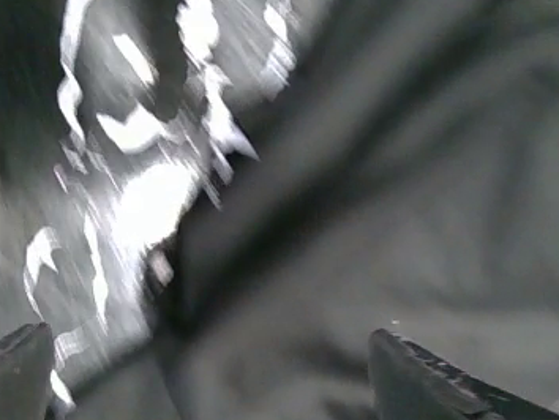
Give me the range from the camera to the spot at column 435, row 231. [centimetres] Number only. 23.4
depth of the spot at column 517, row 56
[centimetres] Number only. 21.5
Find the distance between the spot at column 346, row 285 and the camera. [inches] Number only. 9.1
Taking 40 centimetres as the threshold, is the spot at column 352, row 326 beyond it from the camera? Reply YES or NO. NO
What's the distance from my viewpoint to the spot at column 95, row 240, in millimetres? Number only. 191
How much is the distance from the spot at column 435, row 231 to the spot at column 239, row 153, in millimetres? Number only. 84
